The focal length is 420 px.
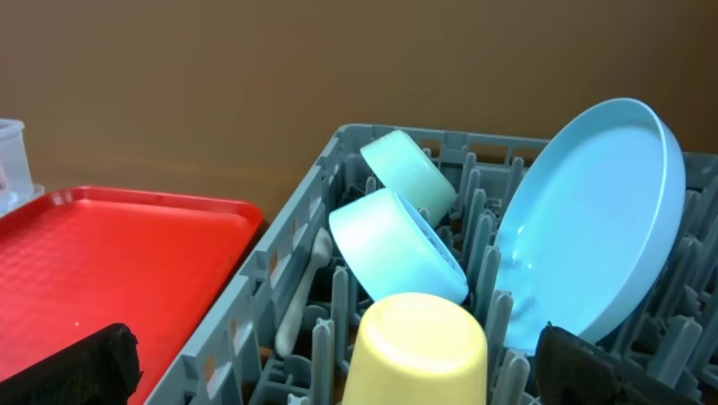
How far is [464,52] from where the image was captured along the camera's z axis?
54.6 centimetres

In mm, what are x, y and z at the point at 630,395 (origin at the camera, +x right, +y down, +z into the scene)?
(43, 30, 69)

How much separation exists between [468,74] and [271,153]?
1.019 feet

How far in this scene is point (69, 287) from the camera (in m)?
0.385

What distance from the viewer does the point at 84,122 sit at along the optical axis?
68.5 centimetres

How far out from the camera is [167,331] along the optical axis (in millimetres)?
345

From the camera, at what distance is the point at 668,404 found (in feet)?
0.212

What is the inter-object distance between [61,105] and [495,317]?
756 mm

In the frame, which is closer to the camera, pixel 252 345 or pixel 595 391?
pixel 595 391

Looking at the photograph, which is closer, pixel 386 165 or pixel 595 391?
pixel 595 391

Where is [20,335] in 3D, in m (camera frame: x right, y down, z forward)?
(-0.279, 0.110, 0.330)

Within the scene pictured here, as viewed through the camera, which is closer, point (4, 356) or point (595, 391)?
point (595, 391)

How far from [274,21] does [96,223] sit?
0.349 meters

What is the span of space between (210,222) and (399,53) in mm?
328

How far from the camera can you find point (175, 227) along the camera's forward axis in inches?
19.30

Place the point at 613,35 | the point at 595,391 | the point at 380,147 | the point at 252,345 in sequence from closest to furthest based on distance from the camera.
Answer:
1. the point at 595,391
2. the point at 252,345
3. the point at 380,147
4. the point at 613,35

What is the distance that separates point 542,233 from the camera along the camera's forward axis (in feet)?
1.198

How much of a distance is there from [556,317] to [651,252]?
107 mm

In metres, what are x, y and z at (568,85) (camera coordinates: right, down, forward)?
(0.266, -0.150, 0.545)

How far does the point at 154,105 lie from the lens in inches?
25.60

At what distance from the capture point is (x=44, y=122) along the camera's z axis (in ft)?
2.293

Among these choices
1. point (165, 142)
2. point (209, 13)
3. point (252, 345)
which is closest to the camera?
point (252, 345)

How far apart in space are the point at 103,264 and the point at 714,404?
1.756ft
